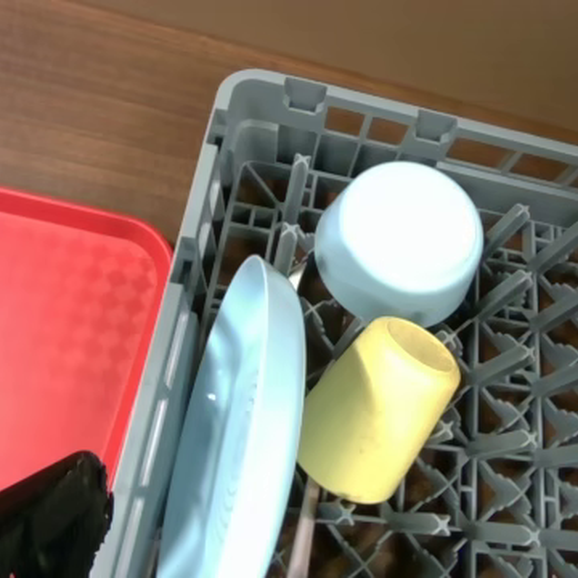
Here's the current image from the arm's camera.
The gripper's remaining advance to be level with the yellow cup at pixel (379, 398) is 145 millimetres.
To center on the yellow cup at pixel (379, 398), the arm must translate right.
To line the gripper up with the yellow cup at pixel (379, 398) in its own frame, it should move 12 millimetres to the right and 89 millimetres down.
